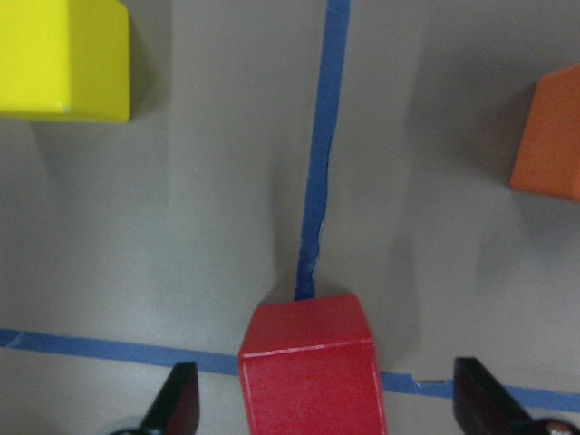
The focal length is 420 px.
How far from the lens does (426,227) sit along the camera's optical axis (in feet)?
0.614

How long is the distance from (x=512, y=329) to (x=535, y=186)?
0.070m

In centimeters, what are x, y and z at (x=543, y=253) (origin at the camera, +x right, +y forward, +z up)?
(11.0, 18.6, -1.7)

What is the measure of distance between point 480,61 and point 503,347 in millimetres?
129

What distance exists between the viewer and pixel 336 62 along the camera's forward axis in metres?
0.179

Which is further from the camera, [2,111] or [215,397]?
[215,397]

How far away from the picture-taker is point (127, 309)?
20.0cm

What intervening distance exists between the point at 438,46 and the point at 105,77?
13.5 cm

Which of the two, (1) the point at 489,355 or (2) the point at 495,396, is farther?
(1) the point at 489,355

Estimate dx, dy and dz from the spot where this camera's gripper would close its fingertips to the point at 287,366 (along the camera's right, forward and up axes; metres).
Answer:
(-0.014, -0.010, 0.006)

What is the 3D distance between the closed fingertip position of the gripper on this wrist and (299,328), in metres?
0.019

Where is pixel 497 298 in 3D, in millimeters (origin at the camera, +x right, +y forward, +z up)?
(92, 190, -38)

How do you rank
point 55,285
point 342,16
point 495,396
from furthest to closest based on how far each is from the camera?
point 55,285, point 342,16, point 495,396

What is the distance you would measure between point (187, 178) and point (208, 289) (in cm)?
5.2

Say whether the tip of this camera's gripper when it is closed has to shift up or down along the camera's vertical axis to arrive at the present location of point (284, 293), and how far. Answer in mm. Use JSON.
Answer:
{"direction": "up", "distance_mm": 24}

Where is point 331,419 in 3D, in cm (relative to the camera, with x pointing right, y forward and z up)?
(1.3, 15.0, -7.3)

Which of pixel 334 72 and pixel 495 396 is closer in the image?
pixel 495 396

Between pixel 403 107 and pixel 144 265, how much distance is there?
13.7 cm

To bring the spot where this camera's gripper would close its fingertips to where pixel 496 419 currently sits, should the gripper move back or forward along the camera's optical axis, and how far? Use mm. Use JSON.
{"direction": "back", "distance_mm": 45}

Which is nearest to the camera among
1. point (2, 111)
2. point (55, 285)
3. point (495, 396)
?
point (495, 396)

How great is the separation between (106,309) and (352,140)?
0.461ft

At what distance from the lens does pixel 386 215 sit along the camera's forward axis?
0.187 m

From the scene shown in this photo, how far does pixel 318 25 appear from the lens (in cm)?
17.8

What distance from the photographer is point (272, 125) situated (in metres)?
0.184

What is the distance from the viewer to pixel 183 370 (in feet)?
0.454

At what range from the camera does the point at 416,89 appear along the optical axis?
0.179 meters

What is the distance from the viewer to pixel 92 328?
20.2cm
